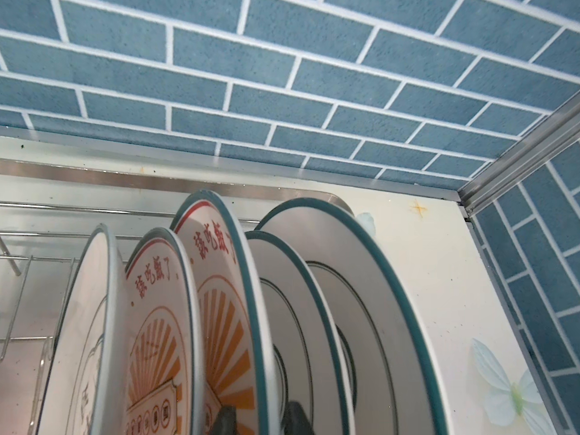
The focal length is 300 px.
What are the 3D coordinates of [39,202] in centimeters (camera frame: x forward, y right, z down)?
(27.8, -24.8, -1.4)

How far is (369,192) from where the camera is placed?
452mm

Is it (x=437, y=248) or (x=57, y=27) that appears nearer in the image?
(x=57, y=27)

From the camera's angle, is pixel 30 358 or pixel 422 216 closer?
pixel 30 358

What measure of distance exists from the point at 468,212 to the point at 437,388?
53.1cm

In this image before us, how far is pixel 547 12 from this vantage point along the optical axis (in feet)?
1.10

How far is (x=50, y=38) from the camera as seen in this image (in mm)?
270

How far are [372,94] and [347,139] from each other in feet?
0.21

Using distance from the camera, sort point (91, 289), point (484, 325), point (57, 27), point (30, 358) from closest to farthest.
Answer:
point (91, 289) < point (30, 358) < point (57, 27) < point (484, 325)

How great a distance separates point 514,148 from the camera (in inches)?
19.17

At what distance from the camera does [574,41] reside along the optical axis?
1.207ft

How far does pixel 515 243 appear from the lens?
49.9 cm

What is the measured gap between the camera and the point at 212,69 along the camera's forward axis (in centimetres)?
32.1

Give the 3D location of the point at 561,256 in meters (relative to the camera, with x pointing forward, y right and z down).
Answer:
(0.442, 0.354, 0.050)

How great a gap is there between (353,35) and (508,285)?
0.42 meters

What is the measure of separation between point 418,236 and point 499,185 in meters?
0.17

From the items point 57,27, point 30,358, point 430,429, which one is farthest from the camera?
point 57,27

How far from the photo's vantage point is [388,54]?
13.46 inches

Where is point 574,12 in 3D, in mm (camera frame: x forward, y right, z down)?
(342, 268, -182)

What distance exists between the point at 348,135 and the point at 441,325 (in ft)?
0.81

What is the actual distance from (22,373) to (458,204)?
1.979ft

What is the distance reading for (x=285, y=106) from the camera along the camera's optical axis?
1.211ft

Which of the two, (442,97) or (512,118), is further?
(512,118)
